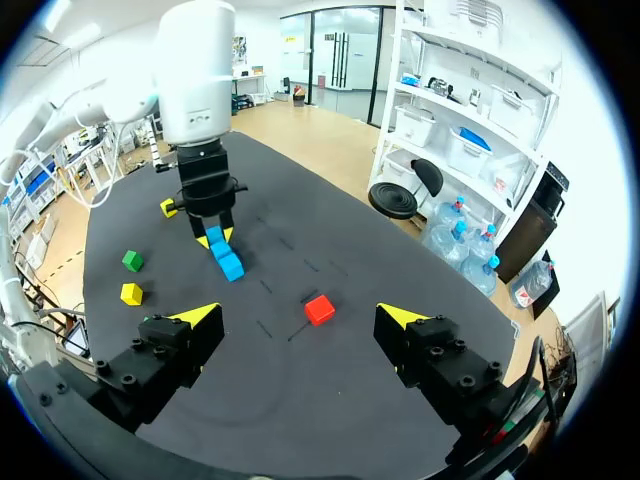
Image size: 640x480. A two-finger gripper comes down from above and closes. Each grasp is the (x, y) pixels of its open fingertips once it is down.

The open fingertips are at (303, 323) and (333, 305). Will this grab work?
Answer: Yes

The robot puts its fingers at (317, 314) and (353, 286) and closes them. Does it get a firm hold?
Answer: No

